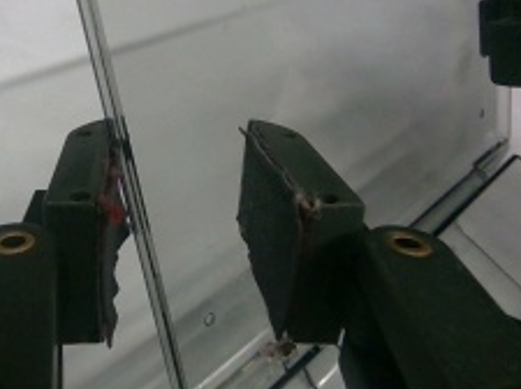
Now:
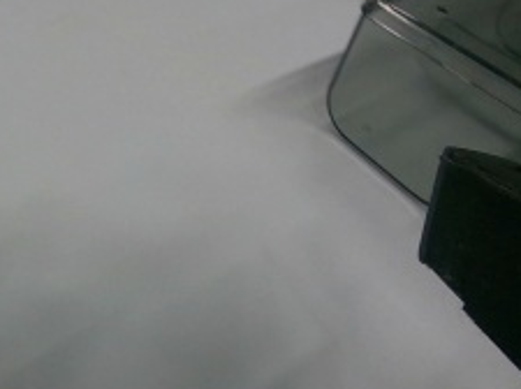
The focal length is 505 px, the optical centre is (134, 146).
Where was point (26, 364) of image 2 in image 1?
out of view
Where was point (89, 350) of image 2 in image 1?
out of view
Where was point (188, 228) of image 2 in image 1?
out of view
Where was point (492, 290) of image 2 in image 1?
on the gripper
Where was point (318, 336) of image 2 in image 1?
out of view
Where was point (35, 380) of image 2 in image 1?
out of view
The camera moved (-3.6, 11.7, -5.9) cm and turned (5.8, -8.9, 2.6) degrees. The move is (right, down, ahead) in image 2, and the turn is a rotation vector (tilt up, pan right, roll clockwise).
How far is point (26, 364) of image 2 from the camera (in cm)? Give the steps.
Match in image 1: out of view, so can't triangulate
Estimated depth ≈ 11.9 cm
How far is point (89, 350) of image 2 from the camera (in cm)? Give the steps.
Match in image 1: out of view, so can't triangulate
Estimated depth ≈ 12.2 cm
